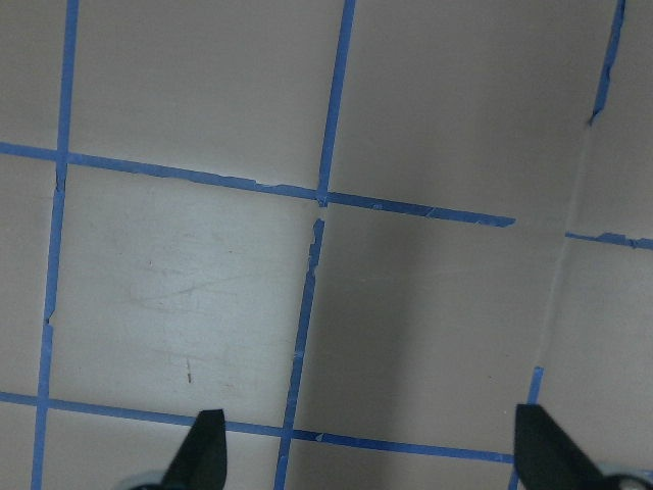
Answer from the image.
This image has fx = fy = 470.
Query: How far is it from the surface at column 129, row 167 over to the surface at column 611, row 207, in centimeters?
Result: 45.5 cm
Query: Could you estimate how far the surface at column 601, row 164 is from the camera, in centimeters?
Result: 44.7 cm
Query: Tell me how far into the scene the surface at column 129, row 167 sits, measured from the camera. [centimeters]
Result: 43.1 cm
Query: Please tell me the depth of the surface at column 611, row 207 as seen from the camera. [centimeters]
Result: 45.3 cm
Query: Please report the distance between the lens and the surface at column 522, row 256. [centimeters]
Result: 45.7 cm
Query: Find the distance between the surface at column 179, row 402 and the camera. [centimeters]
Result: 46.5 cm
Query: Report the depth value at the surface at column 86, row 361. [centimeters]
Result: 45.6 cm
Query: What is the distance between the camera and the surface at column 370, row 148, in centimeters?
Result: 43.7 cm
